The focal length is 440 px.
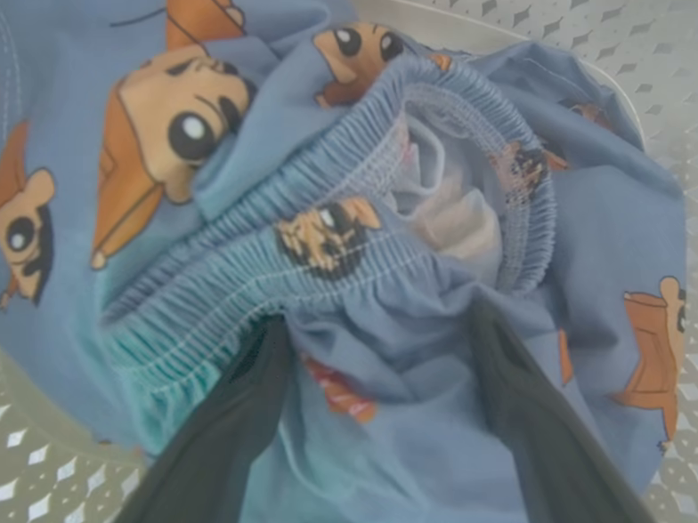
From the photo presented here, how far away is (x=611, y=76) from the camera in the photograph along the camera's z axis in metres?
0.119

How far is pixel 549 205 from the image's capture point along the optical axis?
0.105 metres

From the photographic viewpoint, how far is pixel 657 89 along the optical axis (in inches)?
4.48

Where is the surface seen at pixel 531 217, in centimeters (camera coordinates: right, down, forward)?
(4.6, -1.1, 10.6)

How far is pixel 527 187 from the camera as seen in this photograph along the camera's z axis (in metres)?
0.105

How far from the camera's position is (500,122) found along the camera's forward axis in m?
0.103

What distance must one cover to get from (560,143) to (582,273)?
0.126 feet

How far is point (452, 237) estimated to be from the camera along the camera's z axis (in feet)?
0.345

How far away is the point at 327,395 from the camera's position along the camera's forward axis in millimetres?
89

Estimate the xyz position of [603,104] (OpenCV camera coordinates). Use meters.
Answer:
(0.078, -0.048, 0.125)

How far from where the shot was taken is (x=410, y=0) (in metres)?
0.115

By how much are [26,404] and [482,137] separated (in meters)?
0.159

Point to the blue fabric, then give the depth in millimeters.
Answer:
(601, 230), 113 millimeters

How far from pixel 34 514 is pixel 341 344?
0.125 meters
